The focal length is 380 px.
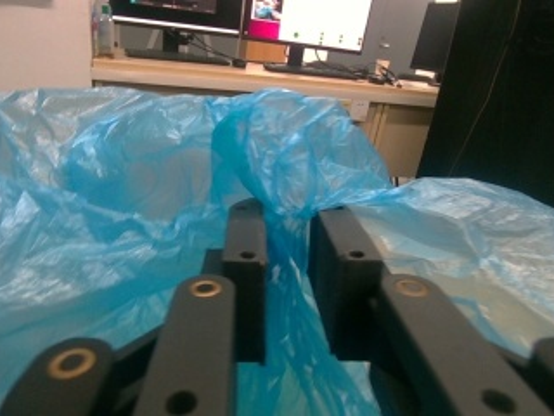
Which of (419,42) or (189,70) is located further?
(419,42)

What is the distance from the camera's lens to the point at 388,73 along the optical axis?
5.967 ft

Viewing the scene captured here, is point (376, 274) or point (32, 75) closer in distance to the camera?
point (376, 274)

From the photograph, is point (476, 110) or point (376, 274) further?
point (476, 110)

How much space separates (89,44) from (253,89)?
1.899 ft

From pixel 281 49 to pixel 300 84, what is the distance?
68.3 cm

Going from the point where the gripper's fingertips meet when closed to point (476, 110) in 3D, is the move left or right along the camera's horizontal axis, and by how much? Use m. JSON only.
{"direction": "right", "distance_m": 0.732}

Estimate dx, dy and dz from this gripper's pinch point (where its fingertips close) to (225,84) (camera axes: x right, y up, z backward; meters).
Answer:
(-0.190, 0.461, -1.254)

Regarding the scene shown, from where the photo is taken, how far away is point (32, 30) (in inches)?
43.15

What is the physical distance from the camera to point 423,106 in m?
1.703

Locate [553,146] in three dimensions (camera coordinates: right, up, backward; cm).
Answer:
(95.7, 21.4, -137.6)

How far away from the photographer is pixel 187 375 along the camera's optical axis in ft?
0.169

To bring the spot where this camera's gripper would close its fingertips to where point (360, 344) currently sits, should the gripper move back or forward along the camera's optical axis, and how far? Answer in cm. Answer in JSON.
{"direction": "back", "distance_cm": 3.2}

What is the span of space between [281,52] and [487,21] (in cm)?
101.3

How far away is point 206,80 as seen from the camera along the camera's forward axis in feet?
4.399

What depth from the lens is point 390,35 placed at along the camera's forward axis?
418.2cm

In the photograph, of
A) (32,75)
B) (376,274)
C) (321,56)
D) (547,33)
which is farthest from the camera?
(321,56)

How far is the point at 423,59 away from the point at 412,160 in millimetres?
789

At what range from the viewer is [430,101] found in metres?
1.682

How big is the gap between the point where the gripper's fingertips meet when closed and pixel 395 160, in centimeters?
178.2

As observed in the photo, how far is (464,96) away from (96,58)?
1.326 m

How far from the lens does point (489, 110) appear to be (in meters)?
1.430

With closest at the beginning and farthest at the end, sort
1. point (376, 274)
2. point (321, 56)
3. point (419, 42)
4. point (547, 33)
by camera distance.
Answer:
point (376, 274) → point (547, 33) → point (321, 56) → point (419, 42)

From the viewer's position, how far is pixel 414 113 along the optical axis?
170.7 centimetres

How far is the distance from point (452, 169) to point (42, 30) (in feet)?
5.019

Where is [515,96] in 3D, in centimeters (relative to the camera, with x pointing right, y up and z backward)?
(84.4, 39.8, -139.8)

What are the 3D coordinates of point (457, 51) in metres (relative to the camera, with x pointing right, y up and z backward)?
(0.643, 0.561, -1.389)
